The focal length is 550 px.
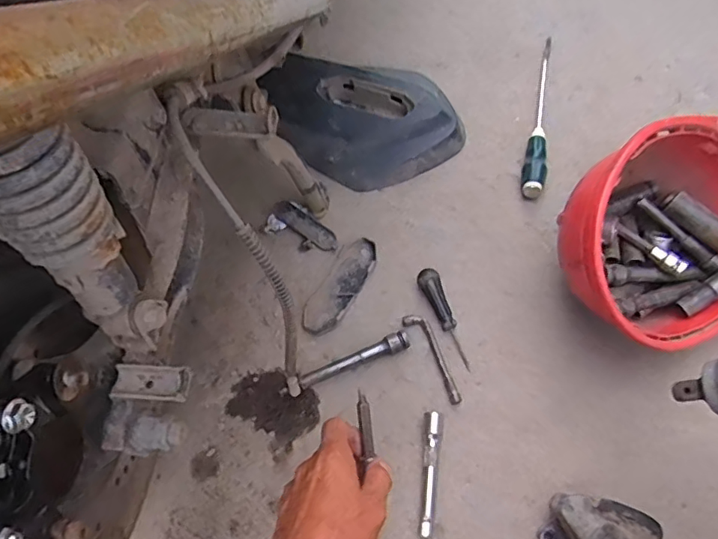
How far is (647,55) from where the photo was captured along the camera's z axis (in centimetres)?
81.4

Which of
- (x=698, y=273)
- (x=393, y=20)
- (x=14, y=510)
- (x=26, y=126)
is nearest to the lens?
(x=26, y=126)

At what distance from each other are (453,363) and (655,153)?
0.320 meters

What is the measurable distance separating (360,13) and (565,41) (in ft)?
1.038

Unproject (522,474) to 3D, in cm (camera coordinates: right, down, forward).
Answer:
(17.3, 21.6, 55.5)

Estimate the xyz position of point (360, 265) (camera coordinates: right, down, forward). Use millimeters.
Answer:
(2, -4, 677)

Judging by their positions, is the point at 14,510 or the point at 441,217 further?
the point at 441,217

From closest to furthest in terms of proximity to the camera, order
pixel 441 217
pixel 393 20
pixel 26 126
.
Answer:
pixel 26 126, pixel 441 217, pixel 393 20

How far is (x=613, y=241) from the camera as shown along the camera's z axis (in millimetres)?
593

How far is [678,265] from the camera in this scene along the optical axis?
22.74 inches

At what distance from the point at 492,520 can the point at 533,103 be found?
0.550 m

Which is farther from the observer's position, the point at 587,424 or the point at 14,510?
the point at 587,424

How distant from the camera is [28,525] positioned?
0.283 m

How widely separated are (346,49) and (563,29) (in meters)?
0.331

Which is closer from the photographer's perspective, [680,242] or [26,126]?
[26,126]

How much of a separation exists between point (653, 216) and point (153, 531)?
64.2cm

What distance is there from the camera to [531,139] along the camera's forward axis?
0.739 m

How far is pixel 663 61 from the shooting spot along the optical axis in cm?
80.0

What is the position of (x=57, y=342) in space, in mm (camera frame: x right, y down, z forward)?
(-187, 46, 353)

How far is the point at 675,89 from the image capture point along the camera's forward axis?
77.2cm

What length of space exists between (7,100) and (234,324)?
0.582 m

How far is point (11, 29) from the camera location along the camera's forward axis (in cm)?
10.5

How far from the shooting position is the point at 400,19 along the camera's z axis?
884 millimetres
